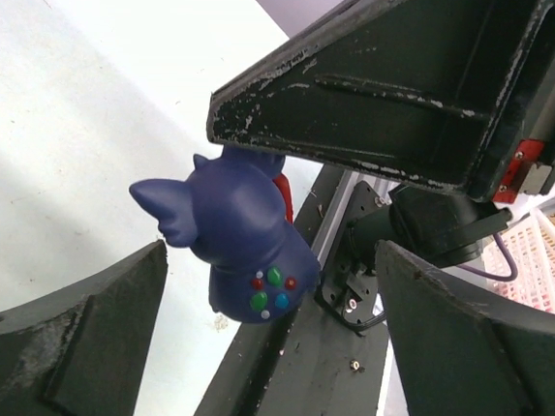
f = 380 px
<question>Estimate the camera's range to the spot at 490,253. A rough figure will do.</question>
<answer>64 cm</answer>
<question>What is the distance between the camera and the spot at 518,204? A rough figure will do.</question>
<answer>32 cm</answer>
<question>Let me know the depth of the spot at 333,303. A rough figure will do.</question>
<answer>36 cm</answer>
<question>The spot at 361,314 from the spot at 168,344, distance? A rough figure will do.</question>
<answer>20 cm</answer>
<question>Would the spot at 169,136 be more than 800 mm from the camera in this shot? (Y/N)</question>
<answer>N</answer>
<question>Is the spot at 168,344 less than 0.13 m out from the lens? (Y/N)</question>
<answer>N</answer>
